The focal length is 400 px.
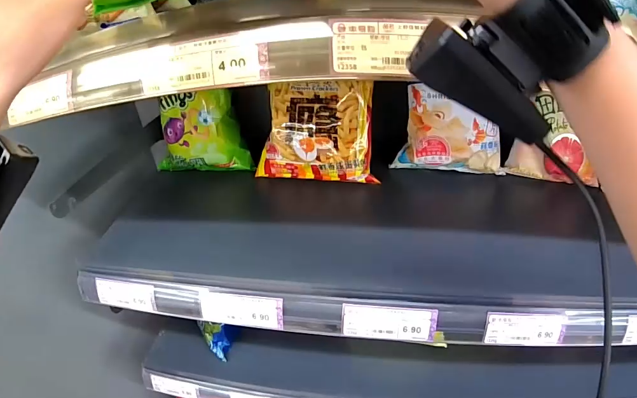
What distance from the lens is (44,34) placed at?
140mm

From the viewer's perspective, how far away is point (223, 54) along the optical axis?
9.84 inches

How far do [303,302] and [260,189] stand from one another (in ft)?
0.867

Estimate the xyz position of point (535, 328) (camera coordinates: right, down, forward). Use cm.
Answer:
(23.8, 12.8, 36.0)

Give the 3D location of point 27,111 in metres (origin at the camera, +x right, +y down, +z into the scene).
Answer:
(-0.266, -0.092, 0.288)

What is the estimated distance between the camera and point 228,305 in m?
0.422

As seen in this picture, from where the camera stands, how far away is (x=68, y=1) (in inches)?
5.70

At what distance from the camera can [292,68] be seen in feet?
0.805

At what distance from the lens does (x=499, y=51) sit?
0.475 feet

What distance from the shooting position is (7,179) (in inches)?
7.01

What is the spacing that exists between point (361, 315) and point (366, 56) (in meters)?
0.262

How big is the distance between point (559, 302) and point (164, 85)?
1.473ft

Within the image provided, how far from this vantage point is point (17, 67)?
0.133m

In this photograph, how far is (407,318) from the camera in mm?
387

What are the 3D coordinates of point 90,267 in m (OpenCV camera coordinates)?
(-0.317, 0.090, 0.477)
